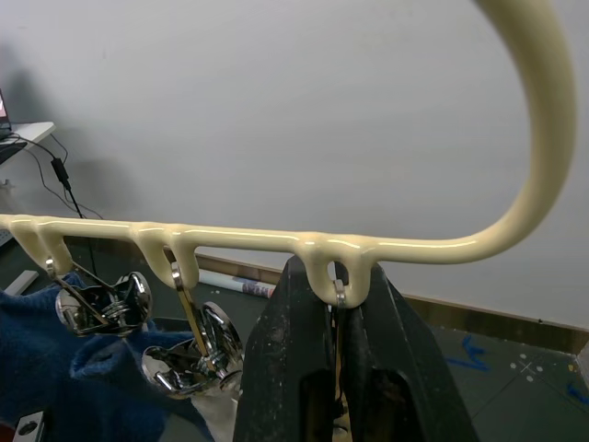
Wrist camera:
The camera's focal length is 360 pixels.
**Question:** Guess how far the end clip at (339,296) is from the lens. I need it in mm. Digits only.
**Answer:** 73

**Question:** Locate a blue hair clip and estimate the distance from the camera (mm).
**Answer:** no blue hair clip in this image

